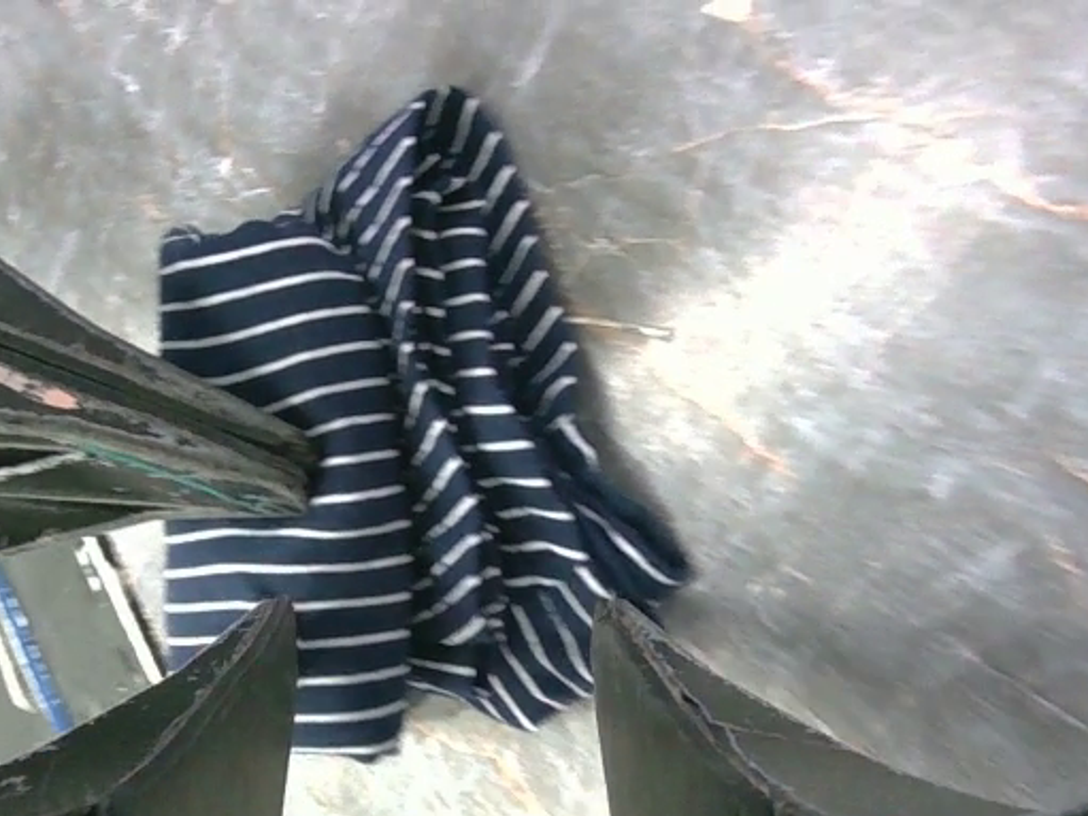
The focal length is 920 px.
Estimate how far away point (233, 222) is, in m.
0.214
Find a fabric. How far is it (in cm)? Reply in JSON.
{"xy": [363, 309], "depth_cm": 15.8}
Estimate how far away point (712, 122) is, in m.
0.141
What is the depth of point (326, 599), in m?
0.157
